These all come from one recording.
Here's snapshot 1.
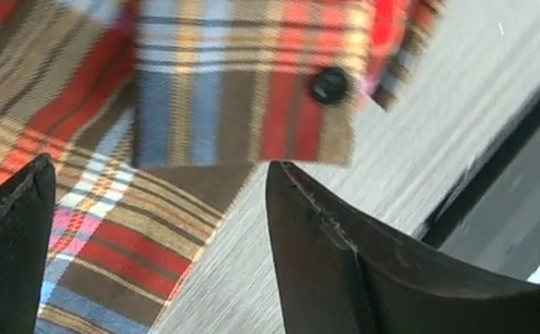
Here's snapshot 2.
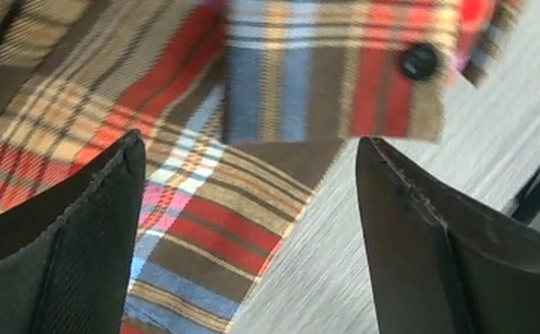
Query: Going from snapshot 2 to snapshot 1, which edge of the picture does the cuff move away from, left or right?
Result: right
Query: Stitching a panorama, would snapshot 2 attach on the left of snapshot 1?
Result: yes
